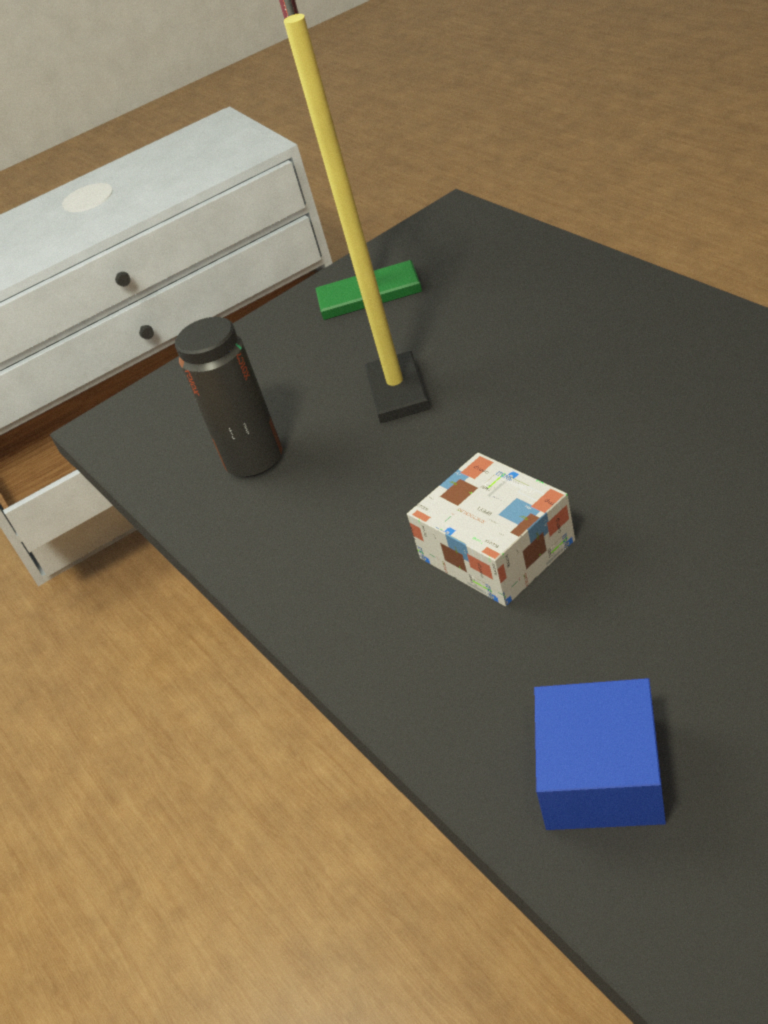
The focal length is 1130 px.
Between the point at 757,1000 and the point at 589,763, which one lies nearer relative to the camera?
the point at 757,1000

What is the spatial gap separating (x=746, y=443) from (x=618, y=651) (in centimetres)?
25.1

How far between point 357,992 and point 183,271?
1.31 meters

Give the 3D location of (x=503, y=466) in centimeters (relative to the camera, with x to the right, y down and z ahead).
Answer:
(10.0, -3.8, 95.3)

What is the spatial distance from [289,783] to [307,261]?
1036 millimetres

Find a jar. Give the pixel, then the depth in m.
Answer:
(228,396), 1.039 m

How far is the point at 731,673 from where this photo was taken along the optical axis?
32.18 inches

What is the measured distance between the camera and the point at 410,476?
1.06m

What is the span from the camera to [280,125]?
12.311ft

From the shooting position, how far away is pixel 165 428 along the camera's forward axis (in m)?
1.20

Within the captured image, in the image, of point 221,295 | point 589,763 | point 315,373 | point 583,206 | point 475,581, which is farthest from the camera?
point 583,206

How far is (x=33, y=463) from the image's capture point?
2.20m

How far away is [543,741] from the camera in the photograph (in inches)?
29.73

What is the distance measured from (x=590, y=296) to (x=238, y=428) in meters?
0.41

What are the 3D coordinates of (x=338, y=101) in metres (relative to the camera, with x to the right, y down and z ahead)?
(-0.152, -1.370, 3.786)

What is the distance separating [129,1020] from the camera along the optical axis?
160.1cm

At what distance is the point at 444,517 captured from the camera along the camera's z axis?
3.032ft
